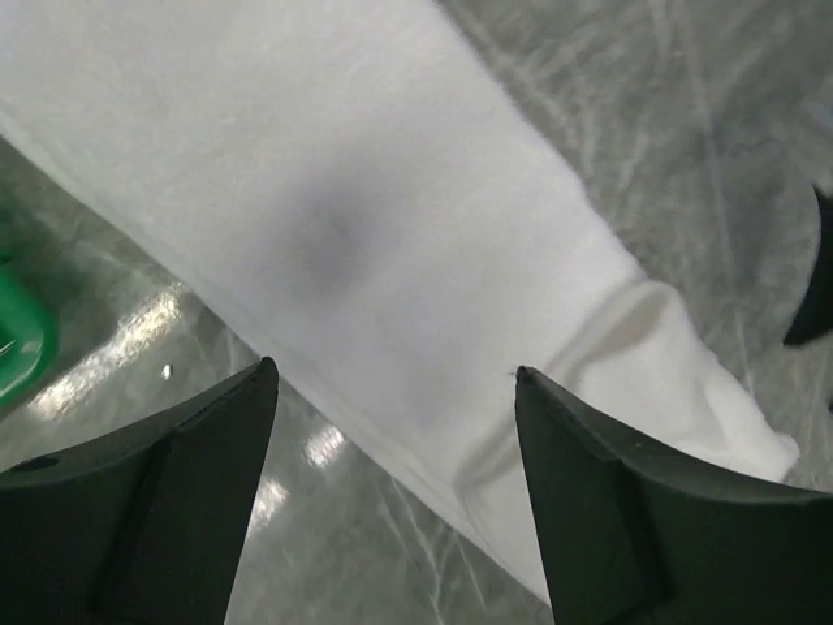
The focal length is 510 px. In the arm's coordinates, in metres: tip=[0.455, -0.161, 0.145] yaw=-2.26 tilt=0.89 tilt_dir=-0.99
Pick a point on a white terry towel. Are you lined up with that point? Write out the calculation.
White terry towel: at (319, 159)
Going straight down, the gripper lands at: (319, 337)
Error right in the image ≈ -0.001 m
Error up in the image ≈ 0.097 m
Image right, in the arm's axes = (cos(yaw), sin(yaw)) = (cos(-2.26), sin(-2.26)) = (-0.636, -0.772)
Image up, in the arm's axes = (-sin(yaw), cos(yaw)) = (0.772, -0.636)
Move = error right × image right + error up × image up = -0.001 × (-0.636, -0.772) + 0.097 × (0.772, -0.636) = (0.076, -0.061) m
Goal = tip + move = (0.455, -0.161) + (0.076, -0.061) = (0.531, -0.222) m
Distance to move = √(0.076² + (-0.061)²) = 0.097 m
Lined up (within 0.02 m)? 0.097 ≥ 0.02, so no
